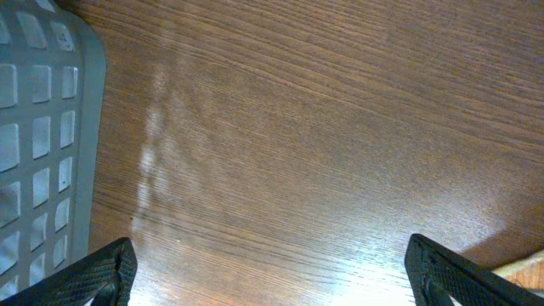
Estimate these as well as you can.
The actual distance between the point at column 464, row 292 and the point at column 217, row 246 is close to 236 mm.
The actual distance between the point at column 320, row 120 and the point at column 420, row 55 is close to 87 mm.
The actual distance between the point at column 99, row 143 and the point at column 384, row 24 is close to 265 mm.
Along the camera's viewing axis, the point at column 464, row 292 is 67 mm out.
The point at column 384, row 24 lies at roughly 201 mm from the camera.
The z-distance from the camera to the point at column 420, row 55 is 204 mm.
Given the point at column 320, row 120 and the point at column 130, row 180, the farther one from the lens is the point at column 130, row 180.
The estimated depth of the point at column 217, row 246 from the camera is 272 mm.
